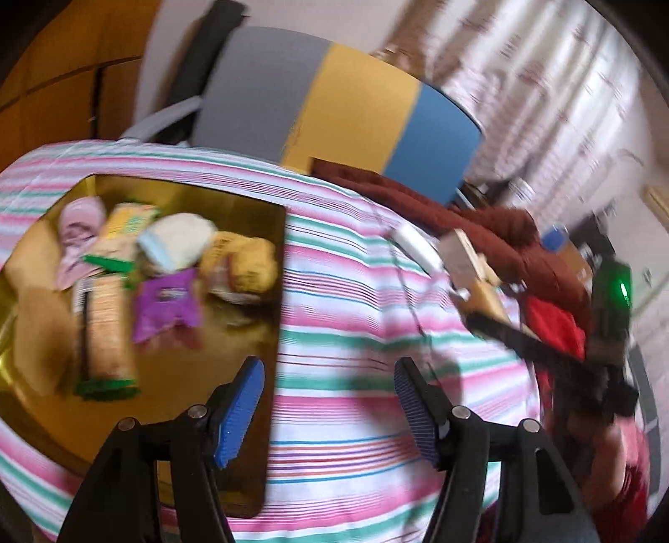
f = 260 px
**Question:** Hey, which is nearer the camera, point <411, 375> or point <134, 388>?
A: point <134, 388>
B: point <411, 375>
**Answer:** B

**Question:** Need depth of point <424, 389> from the camera.
A: 8.5 cm
B: 14.6 cm
C: 5.0 cm
**Answer:** A

**Question:** Range to point <491, 259>?
A: 28.7 cm
B: 49.4 cm
**Answer:** B

**Question:** When you look at this picture and think about how far things are from the camera, which would you say is nearer, point <412, 403> or point <465, 91>?
A: point <412, 403>
B: point <465, 91>
**Answer:** A

**Question:** Not the pixel distance, the real one: how far is point <369, 351> from point <411, 375>?
A: 15.9 cm
B: 8.4 cm
**Answer:** A

**Question:** What depth would a depth sensor at the camera report for point <369, 351>?
A: 11.2 cm
B: 24.9 cm
C: 37.0 cm
D: 16.7 cm
**Answer:** B

**Question:** Work out how far point <465, 91> is from point <412, 403>.
A: 27.4 cm
B: 284.3 cm
C: 59.8 cm
D: 130.4 cm
**Answer:** D

